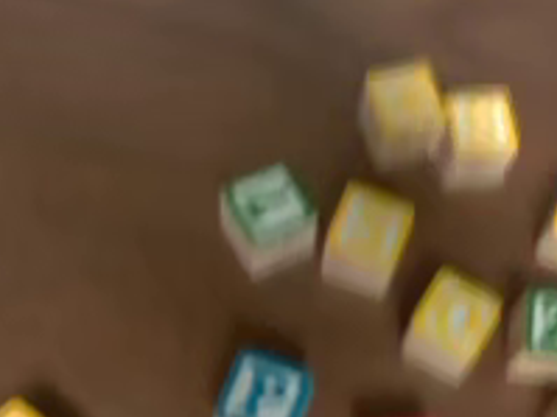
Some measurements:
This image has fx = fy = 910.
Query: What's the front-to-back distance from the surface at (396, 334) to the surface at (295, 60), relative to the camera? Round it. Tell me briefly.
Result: It's 6cm farther away.
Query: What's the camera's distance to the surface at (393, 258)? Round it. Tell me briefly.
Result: Around 38cm.
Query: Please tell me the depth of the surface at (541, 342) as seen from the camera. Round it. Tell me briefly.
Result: Estimated at 36cm.
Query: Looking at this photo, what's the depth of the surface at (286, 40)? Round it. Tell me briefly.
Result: The surface at (286, 40) sits about 46cm away.
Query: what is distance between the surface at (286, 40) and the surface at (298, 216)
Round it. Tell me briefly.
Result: They're about 11cm apart.
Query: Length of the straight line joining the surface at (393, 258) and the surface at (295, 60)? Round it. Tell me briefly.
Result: Around 12cm, point to point.
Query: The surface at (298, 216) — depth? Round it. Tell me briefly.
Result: 38cm.
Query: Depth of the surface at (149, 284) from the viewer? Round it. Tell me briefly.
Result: It's roughly 40cm from the lens.
